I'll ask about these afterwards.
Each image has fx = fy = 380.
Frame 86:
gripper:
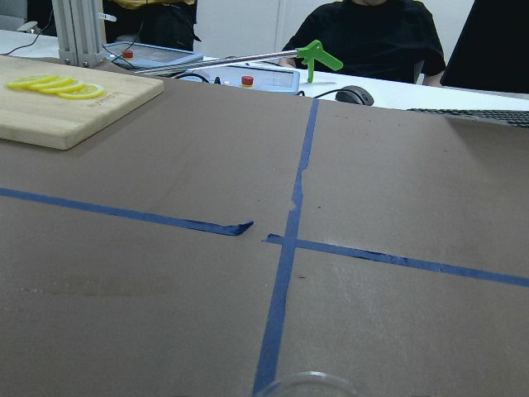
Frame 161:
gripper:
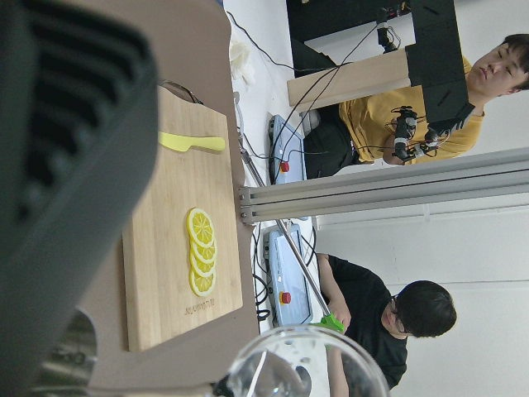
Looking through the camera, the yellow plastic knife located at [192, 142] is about fifty-six centimetres away.
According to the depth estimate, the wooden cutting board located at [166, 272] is forty-eight centimetres from the camera.
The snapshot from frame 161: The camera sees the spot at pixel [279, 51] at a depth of one hundred thirty-one centimetres.
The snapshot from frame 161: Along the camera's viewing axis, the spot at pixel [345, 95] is one hundred twenty-eight centimetres out.
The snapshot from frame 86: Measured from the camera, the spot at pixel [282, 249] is twenty-nine centimetres away.
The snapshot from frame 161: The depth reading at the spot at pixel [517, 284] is two hundred fifteen centimetres.
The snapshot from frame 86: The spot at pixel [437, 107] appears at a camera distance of one hundred four centimetres.
